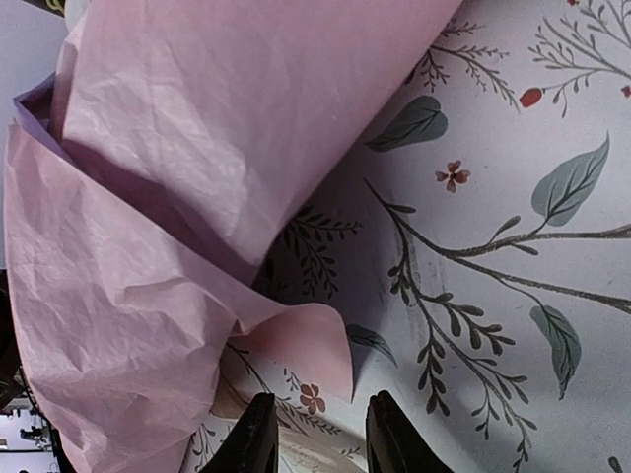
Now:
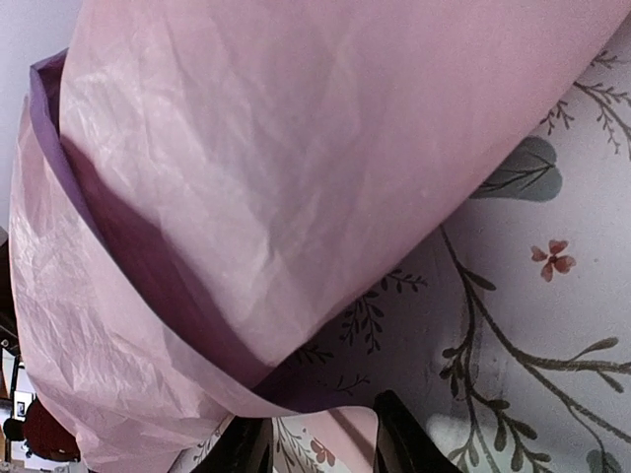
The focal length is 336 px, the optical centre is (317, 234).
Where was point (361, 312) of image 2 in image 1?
[316, 266]
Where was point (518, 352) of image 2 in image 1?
[446, 251]
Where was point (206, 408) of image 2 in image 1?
[209, 331]
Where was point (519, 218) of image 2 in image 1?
[421, 155]
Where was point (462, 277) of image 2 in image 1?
[389, 210]
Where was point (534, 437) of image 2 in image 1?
[481, 313]
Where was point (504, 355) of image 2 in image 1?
[436, 257]
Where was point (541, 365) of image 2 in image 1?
[467, 254]
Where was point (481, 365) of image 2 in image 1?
[421, 271]
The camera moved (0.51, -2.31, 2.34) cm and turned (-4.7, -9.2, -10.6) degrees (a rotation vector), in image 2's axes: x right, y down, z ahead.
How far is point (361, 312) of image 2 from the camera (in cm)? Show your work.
Match in image 1: (316, 266)
Lens distortion: small
Corrected for the turn = (316, 266) rotated by (4.7, 9.2, 10.6) degrees = (367, 243)
Parallax in y = 243 - 312 = -69 px
Pixels from centre = 243 - 234 = 9 px
Depth = (focal length × move down - pixels from centre × move ahead) / parallax = (336 × (-2.31) - 9 × 2.34) / (-69) = (-776.16 - 21.06) / (-69) = -797.22 / (-69) = 11.6 cm
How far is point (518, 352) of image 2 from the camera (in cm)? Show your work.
Match in image 1: (446, 251)
Lens distortion: too large to triangulate
Depth by eye ≈ 7.0 cm
